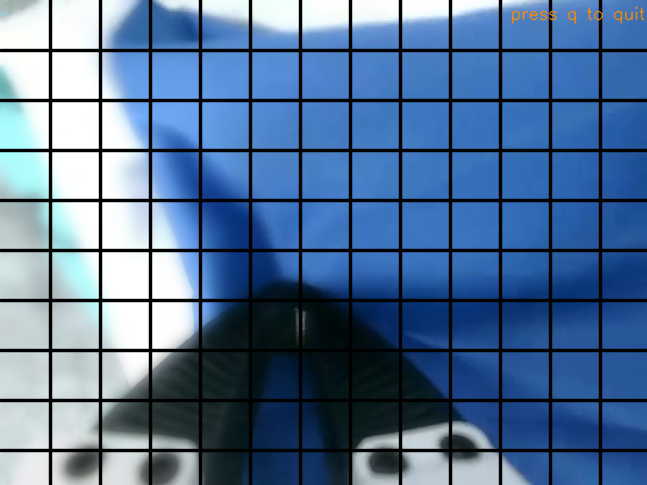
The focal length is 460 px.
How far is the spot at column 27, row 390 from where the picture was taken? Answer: 19.7 cm, roughly.
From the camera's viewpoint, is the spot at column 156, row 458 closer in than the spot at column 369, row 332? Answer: Yep
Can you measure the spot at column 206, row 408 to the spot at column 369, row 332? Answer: Roughly 4.2 cm.
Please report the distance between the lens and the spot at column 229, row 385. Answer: Its depth is about 9.1 cm.
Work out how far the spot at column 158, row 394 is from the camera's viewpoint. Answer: Roughly 8.8 cm.
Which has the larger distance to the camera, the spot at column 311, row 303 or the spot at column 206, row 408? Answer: The spot at column 311, row 303 is further.
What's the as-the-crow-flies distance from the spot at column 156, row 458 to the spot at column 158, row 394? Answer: roughly 1.7 cm
